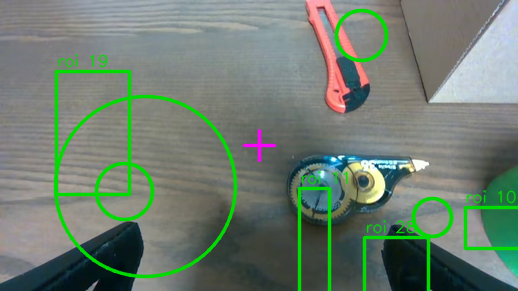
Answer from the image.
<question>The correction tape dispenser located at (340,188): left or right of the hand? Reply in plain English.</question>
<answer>The answer is right.</answer>
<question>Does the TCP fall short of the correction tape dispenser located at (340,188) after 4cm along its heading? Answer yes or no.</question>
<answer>yes</answer>
